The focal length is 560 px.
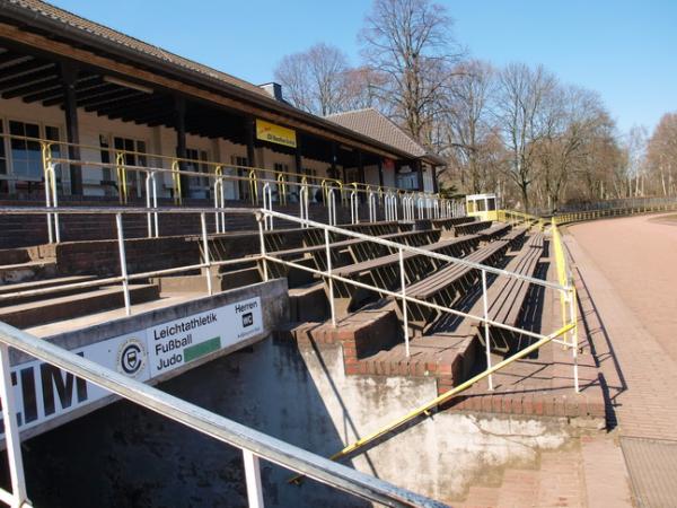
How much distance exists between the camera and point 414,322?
6660mm

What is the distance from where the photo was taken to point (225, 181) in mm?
18312

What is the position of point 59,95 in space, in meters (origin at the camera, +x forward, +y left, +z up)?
(12.69, 6.31, 3.58)

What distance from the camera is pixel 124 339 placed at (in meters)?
4.29

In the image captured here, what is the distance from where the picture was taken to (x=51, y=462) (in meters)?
6.93

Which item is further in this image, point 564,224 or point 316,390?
point 564,224

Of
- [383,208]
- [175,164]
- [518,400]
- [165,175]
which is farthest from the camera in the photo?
[383,208]

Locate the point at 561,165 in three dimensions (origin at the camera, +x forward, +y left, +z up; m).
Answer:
(64.62, -25.67, 10.20)

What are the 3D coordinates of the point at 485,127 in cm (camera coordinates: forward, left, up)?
(5769, -1514, 1305)

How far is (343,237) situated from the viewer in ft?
35.7

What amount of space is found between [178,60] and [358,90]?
27785 mm

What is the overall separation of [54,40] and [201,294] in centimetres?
596

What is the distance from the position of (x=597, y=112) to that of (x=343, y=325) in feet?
228

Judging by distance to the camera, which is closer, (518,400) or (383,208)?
(518,400)

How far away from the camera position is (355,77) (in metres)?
44.6

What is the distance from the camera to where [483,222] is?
84.7 ft

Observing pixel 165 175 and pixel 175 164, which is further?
pixel 165 175

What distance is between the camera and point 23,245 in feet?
22.5

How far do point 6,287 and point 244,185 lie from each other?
14440 mm

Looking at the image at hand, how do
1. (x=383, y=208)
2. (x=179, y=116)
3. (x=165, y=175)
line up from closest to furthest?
(x=179, y=116), (x=165, y=175), (x=383, y=208)

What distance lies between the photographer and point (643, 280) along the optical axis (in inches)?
586

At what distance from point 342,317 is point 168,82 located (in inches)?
308

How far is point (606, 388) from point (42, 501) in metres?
6.89
